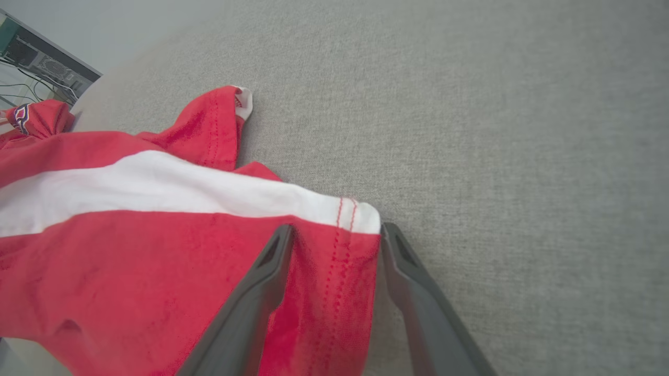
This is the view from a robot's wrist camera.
Can you estimate how far point (x=252, y=125) is from point (x=415, y=298)?
A. 152 millimetres
B. 79 millimetres
C. 42 millimetres
D. 290 millimetres
Answer: A.
Along the viewing direction, how far away is the garment located at (x=157, y=250)?
A. 145 millimetres
B. 224 millimetres
Answer: A.
how far away is the garment located at (x=157, y=250) from point (x=522, y=319)
A. 176 millimetres
B. 250 millimetres
Answer: A.
